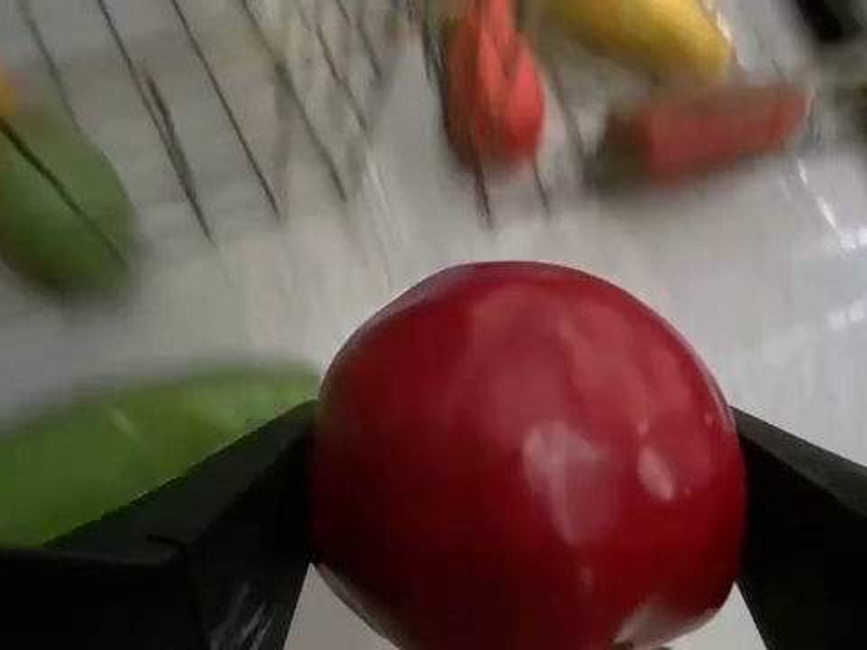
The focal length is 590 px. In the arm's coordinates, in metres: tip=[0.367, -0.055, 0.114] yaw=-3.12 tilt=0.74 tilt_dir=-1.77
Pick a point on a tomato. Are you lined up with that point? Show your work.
Tomato: pixel (530, 470)
Where the gripper would land if lowered straight down: (511, 428)
Offset right in the image ≈ -0.010 m, ignoring height (the point only appears right of the landing spot because of the viewpoint)
Offset up in the image ≈ -0.013 m
Image right, in the arm's axes = (cos(yaw), sin(yaw)) = (cos(-3.12), sin(-3.12)) = (-1.000, -0.022)
Image up, in the arm's axes = (-sin(yaw), cos(yaw)) = (0.022, -1.000)
Move = offset right × image right + offset up × image up = -0.010 × (-1.000, -0.022) + (-0.013) × (0.022, -1.000) = (0.010, 0.013) m
Target = tip + move = (0.367, -0.055) + (0.010, 0.013) = (0.377, -0.042) m
Distance to move = √(0.010² + 0.013²) = 0.016 m
Lined up (within 0.02 m)? 0.016 < 0.02, so yes
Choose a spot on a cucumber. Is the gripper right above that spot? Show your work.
Cucumber: pixel (8, 490)
Where the gripper would land if lowered straight down: (511, 428)
Offset right in the image ≈ -0.117 m
Offset up in the image ≈ -0.007 m
Image right, in the arm's axes = (cos(yaw), sin(yaw)) = (cos(-3.12), sin(-3.12)) = (-1.000, -0.022)
Image up, in the arm's axes = (-sin(yaw), cos(yaw)) = (0.022, -1.000)
Move = offset right × image right + offset up × image up = -0.117 × (-1.000, -0.022) + (-0.007) × (0.022, -1.000) = (0.117, 0.010) m
Target = tip + move = (0.367, -0.055) + (0.117, 0.010) = (0.484, -0.045) m
Distance to move = √(0.117² + 0.010²) = 0.117 m
Lined up (within 0.02 m)? 0.117 ≥ 0.02, so no
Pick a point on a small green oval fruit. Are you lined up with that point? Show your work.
Small green oval fruit: pixel (56, 213)
Where the gripper would land if lowered straight down: (511, 428)
Offset right in the image ≈ -0.128 m
Offset up in the image ≈ 0.082 m
Image right, in the arm's axes = (cos(yaw), sin(yaw)) = (cos(-3.12), sin(-3.12)) = (-1.000, -0.022)
Image up, in the arm's axes = (-sin(yaw), cos(yaw)) = (0.022, -1.000)
Move = offset right × image right + offset up × image up = -0.128 × (-1.000, -0.022) + 0.082 × (0.022, -1.000) = (0.130, -0.079) m
Target = tip + move = (0.367, -0.055) + (0.130, -0.079) = (0.497, -0.134) m
Distance to move = √(0.130² + (-0.079)²) = 0.152 m
Lined up (within 0.02 m)? 0.152 ≥ 0.02, so no
